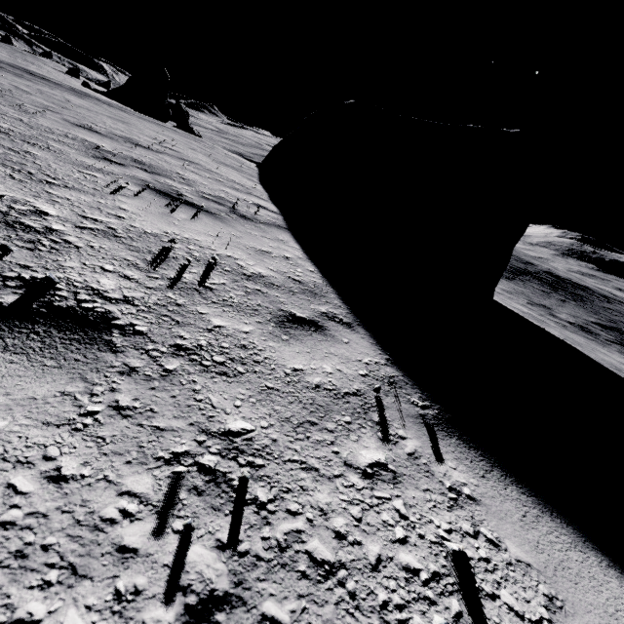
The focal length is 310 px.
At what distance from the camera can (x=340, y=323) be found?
244 cm

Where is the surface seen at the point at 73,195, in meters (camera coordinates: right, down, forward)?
(-2.02, -0.99, 2.65)

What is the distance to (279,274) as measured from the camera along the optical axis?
9.42ft

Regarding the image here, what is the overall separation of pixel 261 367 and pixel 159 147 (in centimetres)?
795

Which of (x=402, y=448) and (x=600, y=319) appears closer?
(x=402, y=448)

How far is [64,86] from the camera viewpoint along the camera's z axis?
1440 centimetres

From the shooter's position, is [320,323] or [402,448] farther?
[320,323]

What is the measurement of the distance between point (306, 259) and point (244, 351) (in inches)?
90.1

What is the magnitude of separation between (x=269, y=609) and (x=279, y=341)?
122 centimetres

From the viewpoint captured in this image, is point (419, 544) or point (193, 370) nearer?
point (419, 544)

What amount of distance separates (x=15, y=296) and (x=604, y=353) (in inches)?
1406

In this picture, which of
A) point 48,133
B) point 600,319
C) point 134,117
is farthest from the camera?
point 600,319

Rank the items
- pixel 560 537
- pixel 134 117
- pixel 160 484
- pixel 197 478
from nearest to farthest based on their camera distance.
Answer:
1. pixel 160 484
2. pixel 197 478
3. pixel 560 537
4. pixel 134 117

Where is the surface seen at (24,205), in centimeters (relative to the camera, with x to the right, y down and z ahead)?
(-194, -72, 211)

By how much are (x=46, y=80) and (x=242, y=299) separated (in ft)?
62.8

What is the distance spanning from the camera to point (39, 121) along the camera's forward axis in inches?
193

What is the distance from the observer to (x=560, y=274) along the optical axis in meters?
61.0

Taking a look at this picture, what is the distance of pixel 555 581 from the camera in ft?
3.63

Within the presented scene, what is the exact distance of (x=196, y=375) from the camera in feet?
4.34

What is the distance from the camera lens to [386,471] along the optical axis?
4.16 feet

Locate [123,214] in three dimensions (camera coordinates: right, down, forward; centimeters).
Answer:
(-162, -84, 269)

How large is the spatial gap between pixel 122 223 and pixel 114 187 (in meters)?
1.23

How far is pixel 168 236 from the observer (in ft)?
8.64
